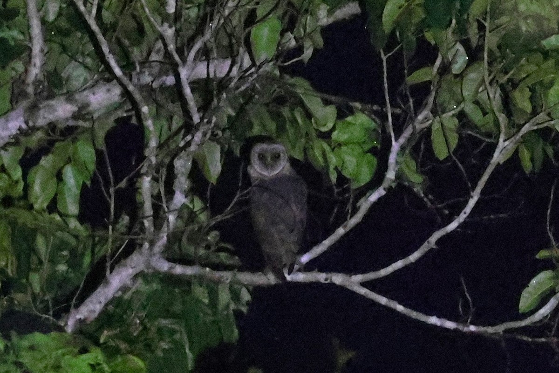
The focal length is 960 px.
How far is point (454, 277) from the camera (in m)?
2.342
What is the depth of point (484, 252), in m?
2.327
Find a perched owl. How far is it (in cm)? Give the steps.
Position in the image: (277, 205)
Endpoints: (269, 143), (284, 277)
Size in the image = sqrt((284 - 269)^2 + (277 - 143)^2) = 135 px
True size: about 34.0 cm
Depth = focal length * true size / size in the image = 960 * 34.0 / 135 = 241.8 cm
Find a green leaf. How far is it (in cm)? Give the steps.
Position in the image: (316, 106)
Endpoints: (296, 77), (330, 128)
Size in the image = sqrt((330 - 296)^2 + (128 - 77)^2) = 61 px
True size: about 12.9 cm
Depth = focal length * true size / size in the image = 960 * 12.9 / 61 = 203.0 cm
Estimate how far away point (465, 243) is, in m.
2.340
